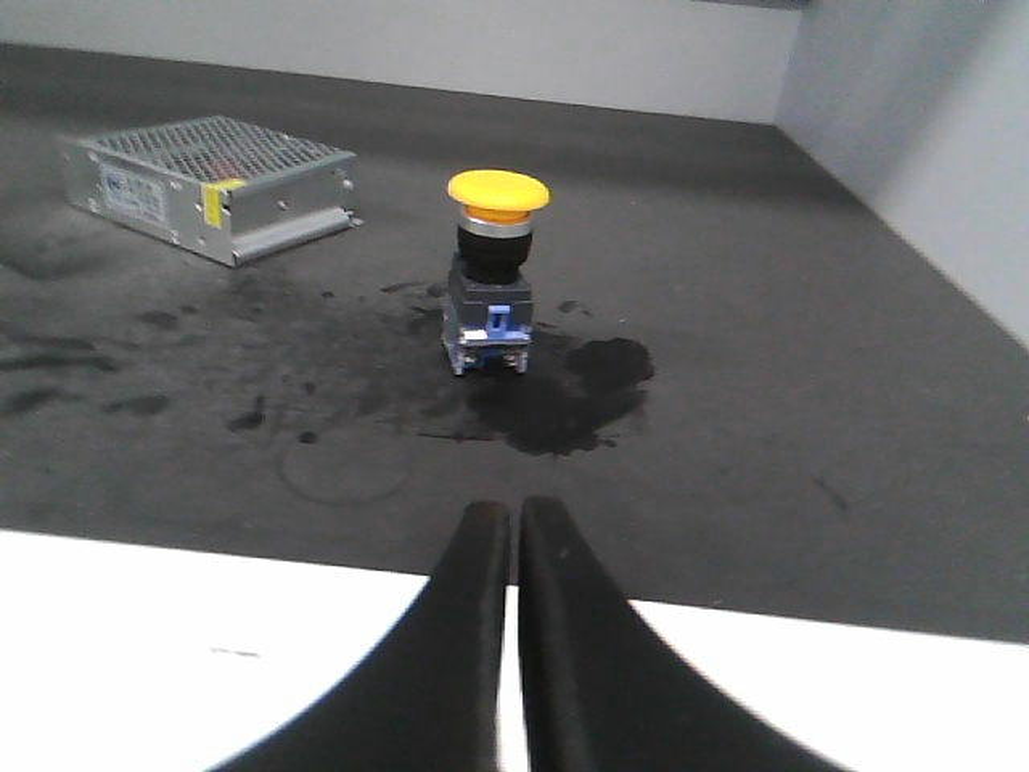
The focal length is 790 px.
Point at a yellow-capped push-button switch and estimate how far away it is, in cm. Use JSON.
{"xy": [494, 197], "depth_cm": 29.6}
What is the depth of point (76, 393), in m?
0.289
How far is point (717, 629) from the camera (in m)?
0.193
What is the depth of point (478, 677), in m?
0.072
